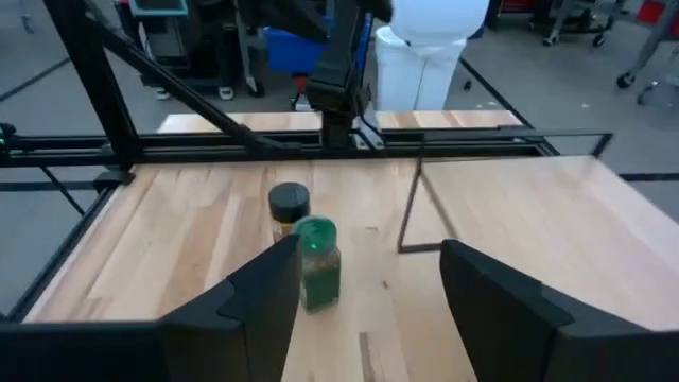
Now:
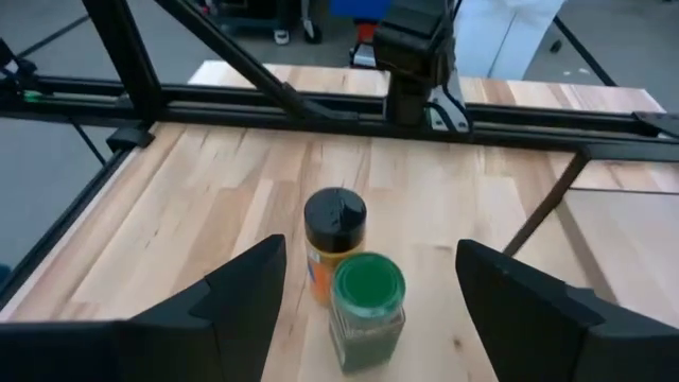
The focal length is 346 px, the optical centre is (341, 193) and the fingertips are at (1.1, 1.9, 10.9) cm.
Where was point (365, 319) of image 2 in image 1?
[314, 252]
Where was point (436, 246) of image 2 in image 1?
[366, 227]
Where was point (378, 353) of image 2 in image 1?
[328, 290]
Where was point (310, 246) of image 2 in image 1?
[274, 223]
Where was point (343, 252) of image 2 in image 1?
[297, 219]
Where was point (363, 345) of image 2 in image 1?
[316, 277]
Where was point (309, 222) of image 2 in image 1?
[273, 204]
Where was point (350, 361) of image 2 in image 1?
[310, 297]
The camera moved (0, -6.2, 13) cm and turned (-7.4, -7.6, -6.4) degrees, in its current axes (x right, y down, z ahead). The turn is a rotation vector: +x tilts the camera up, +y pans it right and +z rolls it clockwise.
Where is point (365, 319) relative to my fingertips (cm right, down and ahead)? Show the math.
Same point in image 1: (314, 252)
Lens distortion: small
Without the rotation = (314, 252) rotated by (7.4, 7.6, 6.4) degrees = (356, 206)
Disparity in y = 206 − 319 = -113 px
Pixels from centre = 206 − 193 = 13 px
Depth = (focal length × move down − pixels from centre × move ahead) / disparity = (346 × (-6.2) − 13 × 13) / (-113) = (-2145.2 − 169) / (-113) = -2314.2 / (-113) = 20.5 cm
Right of the camera = (x − centre x) × depth / focal length = (365 − 341) × 20.5 / 346 = 1.4 cm
Down from the camera = (y − centre y) × depth / focal length = (319 − 193) × 20.5 / 346 = 7.5 cm
From the fingertips = (right, down, depth) − fingertips = (1.4, 7.5, 20.5) − (1.1, 1.9, 10.9) = (0.3, 5.6, 9.6) cm
Would the fingertips close on that exact spot? no
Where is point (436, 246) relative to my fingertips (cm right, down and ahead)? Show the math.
Same point in image 1: (366, 227)
Lens distortion: small
Without the rotation = (366, 227) rotated by (7.4, 7.6, 6.4) degrees = (411, 188)
Disparity in y = 188 − 246 = -58 px
Pixels from centre = 188 − 193 = -5 px
Depth = (focal length × move down − pixels from centre × move ahead) / disparity = (346 × (-6.2) − (-5) × 13) / (-58) = (-2145.2 − (-65)) / (-58) = -2080.2 / (-58) = 35.9 cm
Right of the camera = (x − centre x) × depth / focal length = (436 − 341) × 35.9 / 346 = 9.9 cm
Down from the camera = (y − centre y) × depth / focal length = (246 − 193) × 35.9 / 346 = 5.5 cm
From the fingertips = (right, down, depth) − fingertips = (9.9, 5.5, 35.9) − (1.1, 1.9, 10.9) = (8.8, 3.6, 25.0) cm
Would the fingertips close on that exact spot? no
